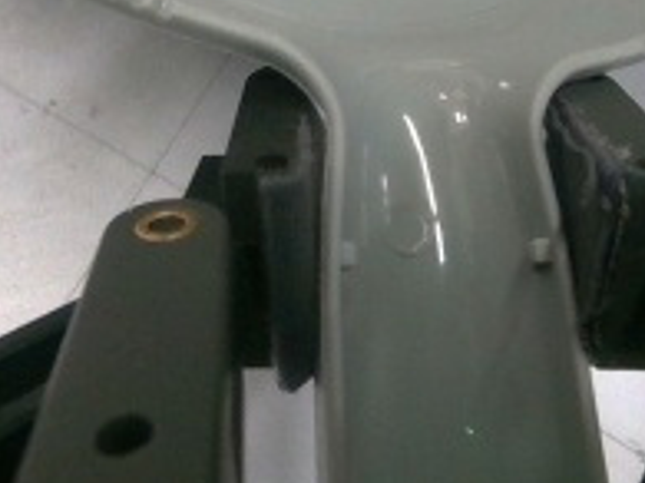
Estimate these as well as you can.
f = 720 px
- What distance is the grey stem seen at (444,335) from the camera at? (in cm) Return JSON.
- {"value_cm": 8.0}
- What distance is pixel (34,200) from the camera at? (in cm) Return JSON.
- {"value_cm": 12.2}
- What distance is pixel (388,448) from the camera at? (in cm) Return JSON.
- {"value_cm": 7.7}
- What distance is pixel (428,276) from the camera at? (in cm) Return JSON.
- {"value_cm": 8.2}
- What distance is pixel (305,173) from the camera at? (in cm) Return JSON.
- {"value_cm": 7.5}
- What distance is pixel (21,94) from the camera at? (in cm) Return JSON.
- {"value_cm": 12.4}
